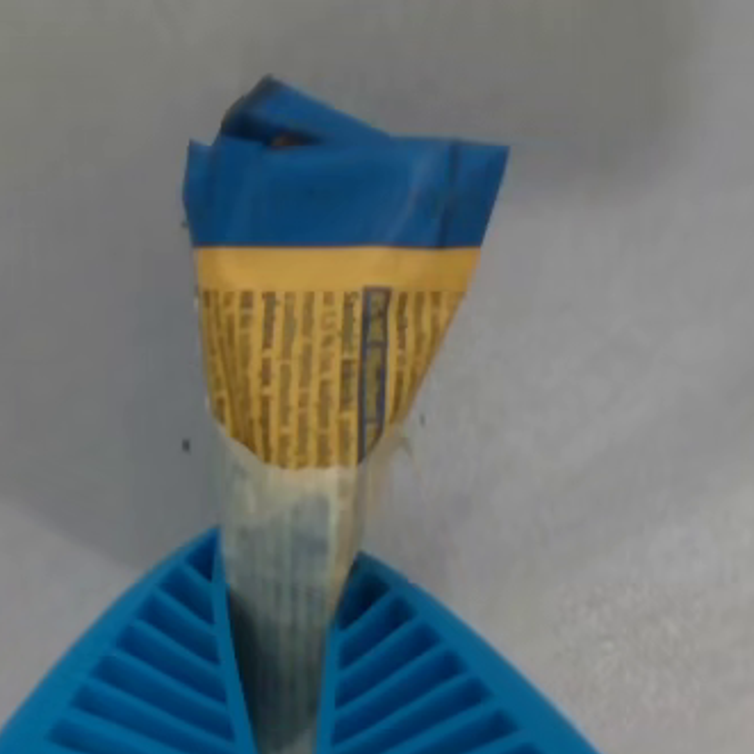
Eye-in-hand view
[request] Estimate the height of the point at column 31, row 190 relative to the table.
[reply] ~0.0 in
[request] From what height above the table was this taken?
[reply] ~7.9 in
